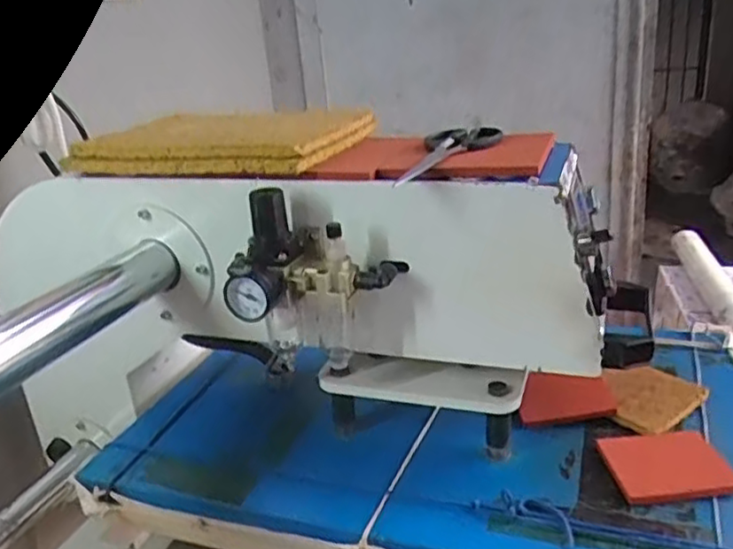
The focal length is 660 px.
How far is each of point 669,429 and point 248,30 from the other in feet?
4.124

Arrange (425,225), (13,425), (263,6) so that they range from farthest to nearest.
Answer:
(263,6) > (13,425) > (425,225)

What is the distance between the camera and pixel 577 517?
514mm

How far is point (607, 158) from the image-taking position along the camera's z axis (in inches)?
64.32

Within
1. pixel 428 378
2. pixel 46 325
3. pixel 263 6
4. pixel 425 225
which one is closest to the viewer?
pixel 425 225

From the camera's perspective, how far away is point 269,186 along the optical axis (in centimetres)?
56.5

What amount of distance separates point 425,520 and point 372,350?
0.512 ft

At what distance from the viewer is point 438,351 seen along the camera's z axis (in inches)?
22.87

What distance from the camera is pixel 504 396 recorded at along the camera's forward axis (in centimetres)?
56.8

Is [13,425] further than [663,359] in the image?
Yes

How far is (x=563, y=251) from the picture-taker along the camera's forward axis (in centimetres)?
50.1

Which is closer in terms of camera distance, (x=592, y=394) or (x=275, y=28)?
(x=592, y=394)

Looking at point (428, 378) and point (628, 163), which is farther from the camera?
point (628, 163)

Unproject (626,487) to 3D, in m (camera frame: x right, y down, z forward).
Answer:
(0.214, 0.175, 0.535)

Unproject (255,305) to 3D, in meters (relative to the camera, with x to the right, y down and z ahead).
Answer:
(-0.088, 0.024, 0.525)

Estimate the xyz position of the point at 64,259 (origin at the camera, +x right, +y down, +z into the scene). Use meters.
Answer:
(-0.317, -0.015, 0.691)

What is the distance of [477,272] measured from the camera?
534 mm

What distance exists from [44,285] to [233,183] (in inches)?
11.41

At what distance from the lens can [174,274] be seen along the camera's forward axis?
638 millimetres

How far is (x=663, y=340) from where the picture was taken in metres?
0.760

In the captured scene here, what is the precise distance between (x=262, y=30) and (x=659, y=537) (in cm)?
136.5

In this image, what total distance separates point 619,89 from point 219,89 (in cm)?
91.0

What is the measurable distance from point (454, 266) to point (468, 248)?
20mm
